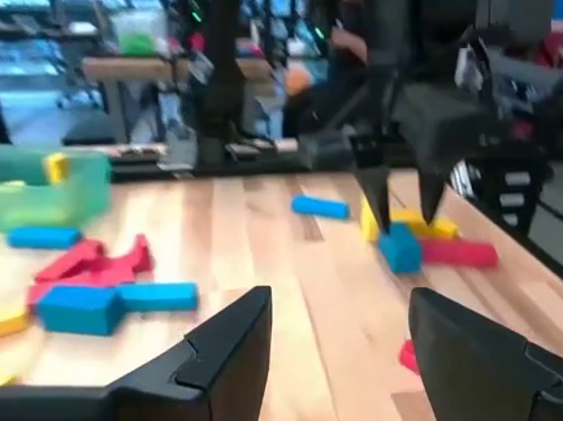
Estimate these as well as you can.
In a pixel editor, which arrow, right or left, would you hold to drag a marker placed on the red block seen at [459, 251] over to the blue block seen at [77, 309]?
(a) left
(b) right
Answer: (a)
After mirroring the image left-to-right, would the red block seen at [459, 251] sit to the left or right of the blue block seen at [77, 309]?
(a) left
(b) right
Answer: (a)
